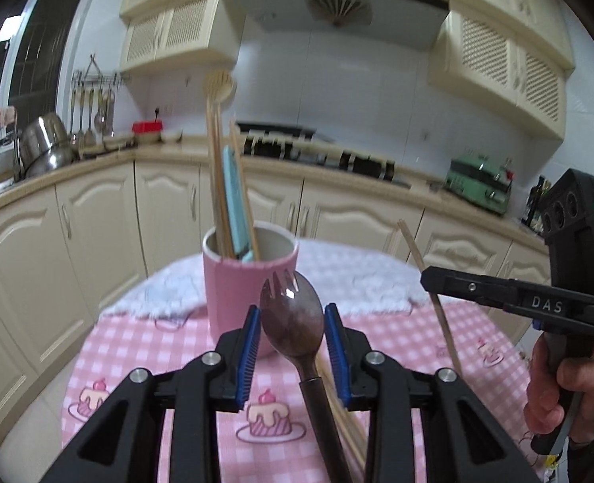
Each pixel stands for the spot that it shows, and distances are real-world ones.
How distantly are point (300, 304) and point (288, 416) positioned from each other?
121mm

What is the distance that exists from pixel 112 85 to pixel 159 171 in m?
0.950

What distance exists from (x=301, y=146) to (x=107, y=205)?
2.853 feet

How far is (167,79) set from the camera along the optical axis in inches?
49.53

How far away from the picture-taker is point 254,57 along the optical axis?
1116mm

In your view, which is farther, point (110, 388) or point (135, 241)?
point (135, 241)

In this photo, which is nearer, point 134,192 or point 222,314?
point 222,314

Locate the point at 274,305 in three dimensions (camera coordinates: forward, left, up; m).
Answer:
(0.121, 0.011, -0.032)

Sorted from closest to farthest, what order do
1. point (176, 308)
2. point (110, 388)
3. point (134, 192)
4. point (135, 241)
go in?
1. point (110, 388)
2. point (176, 308)
3. point (134, 192)
4. point (135, 241)

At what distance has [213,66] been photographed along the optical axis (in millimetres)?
1178

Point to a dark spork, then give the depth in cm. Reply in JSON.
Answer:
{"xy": [292, 314], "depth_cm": 11.6}

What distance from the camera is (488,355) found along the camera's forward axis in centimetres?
23.1

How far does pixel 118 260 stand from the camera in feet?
3.136

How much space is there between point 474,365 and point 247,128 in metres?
0.995

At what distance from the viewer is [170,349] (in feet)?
0.665

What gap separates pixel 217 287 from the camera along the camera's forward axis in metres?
0.180

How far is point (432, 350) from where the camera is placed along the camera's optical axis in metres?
0.245

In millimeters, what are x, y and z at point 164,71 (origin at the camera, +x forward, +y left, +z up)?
(1196, 896, 1181)
